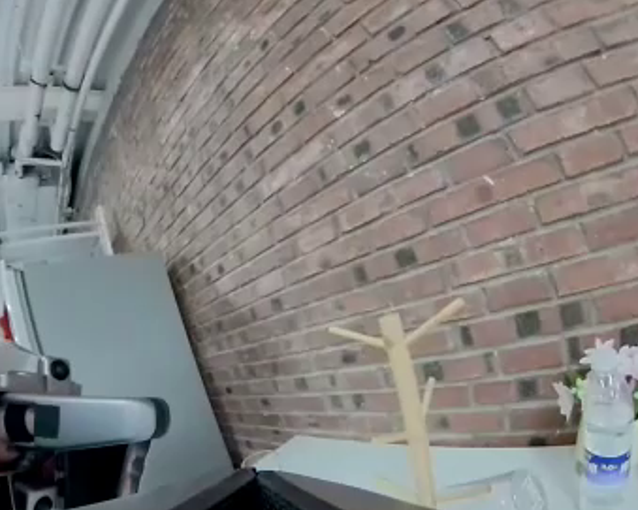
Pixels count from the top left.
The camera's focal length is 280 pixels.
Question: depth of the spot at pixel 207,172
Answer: 88.9 centimeters.

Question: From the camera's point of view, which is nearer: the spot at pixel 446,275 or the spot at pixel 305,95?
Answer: The spot at pixel 446,275.

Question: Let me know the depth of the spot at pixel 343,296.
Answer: 65.8 centimeters.

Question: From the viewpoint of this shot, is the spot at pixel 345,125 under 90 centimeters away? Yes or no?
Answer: Yes.

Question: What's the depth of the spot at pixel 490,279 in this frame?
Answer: 49.5 centimeters.

